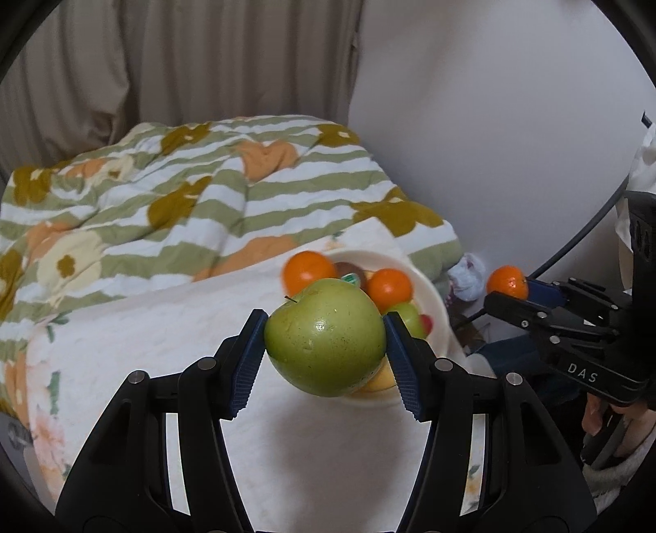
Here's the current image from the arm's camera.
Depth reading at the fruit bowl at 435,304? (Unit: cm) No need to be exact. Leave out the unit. 30
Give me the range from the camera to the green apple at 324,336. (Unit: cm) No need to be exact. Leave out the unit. 9
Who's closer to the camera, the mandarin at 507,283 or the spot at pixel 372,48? mandarin at 507,283
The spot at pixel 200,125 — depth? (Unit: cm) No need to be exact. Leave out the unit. 96
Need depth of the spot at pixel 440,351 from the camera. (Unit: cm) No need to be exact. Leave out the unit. 25
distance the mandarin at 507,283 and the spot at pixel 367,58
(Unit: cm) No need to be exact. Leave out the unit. 121
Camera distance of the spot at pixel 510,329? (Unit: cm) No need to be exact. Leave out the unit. 63
